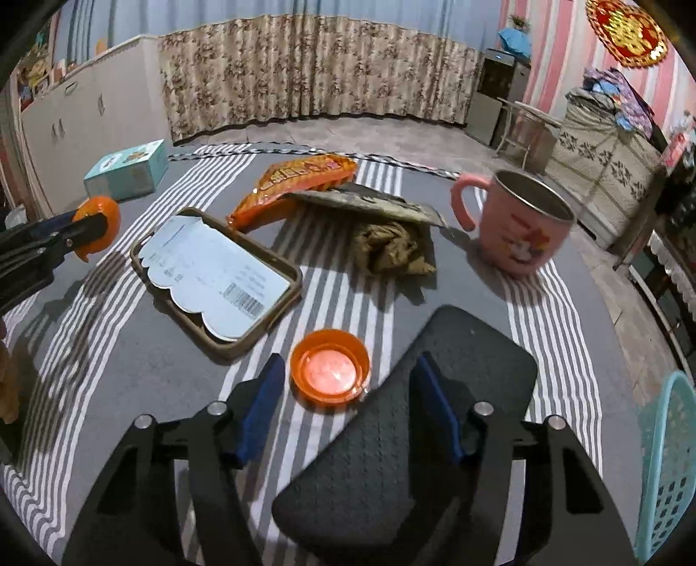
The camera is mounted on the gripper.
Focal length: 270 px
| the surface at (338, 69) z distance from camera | 1.643 metres |
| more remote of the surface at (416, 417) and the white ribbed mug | No white ribbed mug in this image |
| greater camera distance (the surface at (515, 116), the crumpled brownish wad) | The surface at (515, 116) |
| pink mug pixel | (518, 227) |
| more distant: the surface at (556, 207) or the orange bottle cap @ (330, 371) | The surface at (556, 207) |
